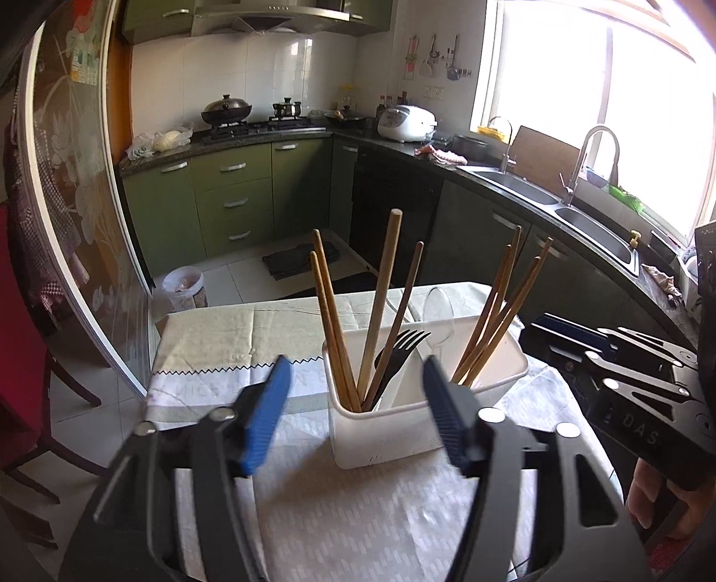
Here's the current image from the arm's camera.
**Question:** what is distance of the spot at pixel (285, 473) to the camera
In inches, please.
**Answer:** Maybe 9.0 in.

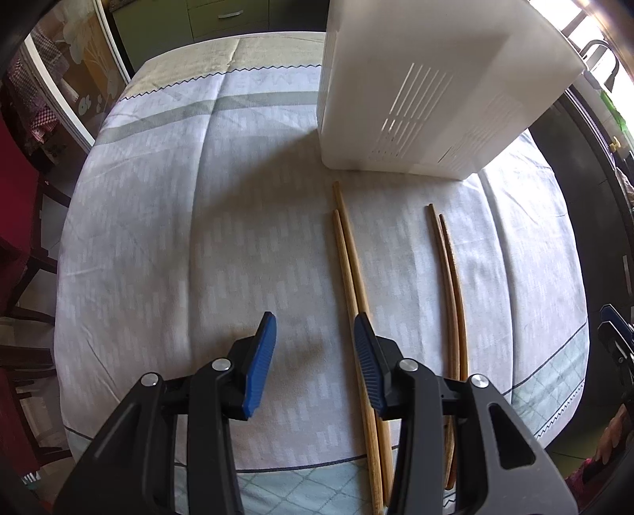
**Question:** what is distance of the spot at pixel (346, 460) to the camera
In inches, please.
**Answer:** Maybe 4.5 in.

